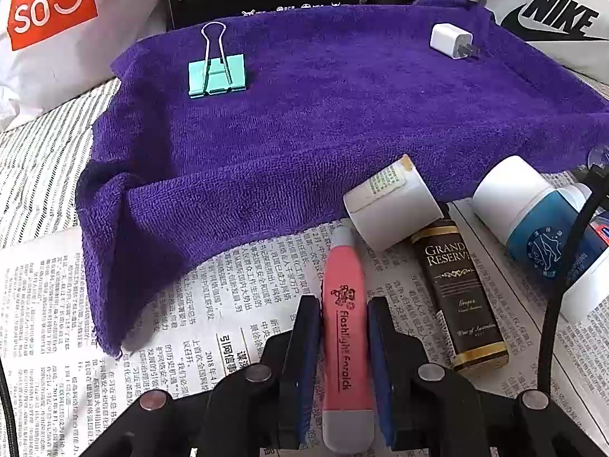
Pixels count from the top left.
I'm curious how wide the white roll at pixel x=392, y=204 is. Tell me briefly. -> 3 cm or so.
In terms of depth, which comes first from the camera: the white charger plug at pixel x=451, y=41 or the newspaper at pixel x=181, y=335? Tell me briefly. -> The newspaper is in front.
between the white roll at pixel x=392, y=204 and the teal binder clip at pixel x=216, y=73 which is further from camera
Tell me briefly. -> I'd go with the teal binder clip.
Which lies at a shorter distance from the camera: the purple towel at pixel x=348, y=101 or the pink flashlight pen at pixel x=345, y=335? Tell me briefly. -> Going with the pink flashlight pen.
